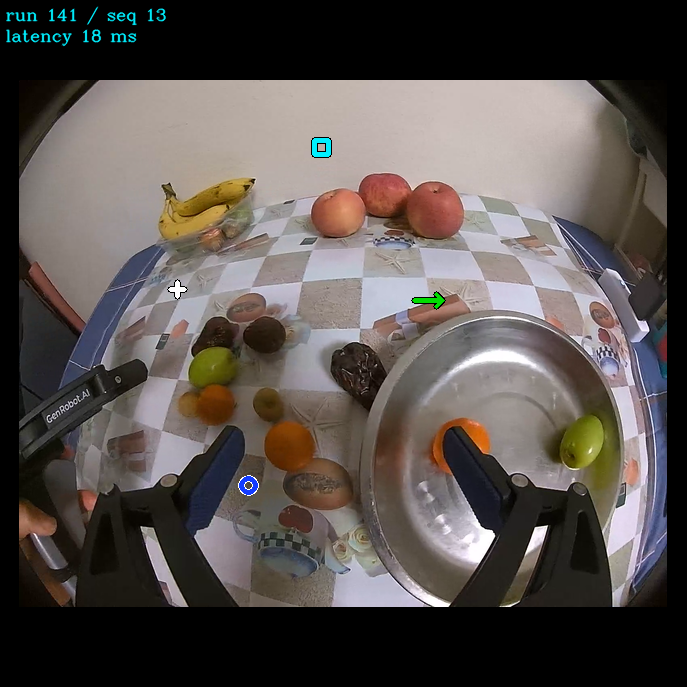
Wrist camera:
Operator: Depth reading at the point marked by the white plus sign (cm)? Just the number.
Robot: 32.2
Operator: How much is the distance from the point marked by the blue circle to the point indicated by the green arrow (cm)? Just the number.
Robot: 24.0
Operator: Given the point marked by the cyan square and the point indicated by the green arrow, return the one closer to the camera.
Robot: point indicated by the green arrow
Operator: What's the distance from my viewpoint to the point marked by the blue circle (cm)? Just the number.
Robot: 17.2
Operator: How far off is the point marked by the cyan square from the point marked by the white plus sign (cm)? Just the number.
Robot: 33.9
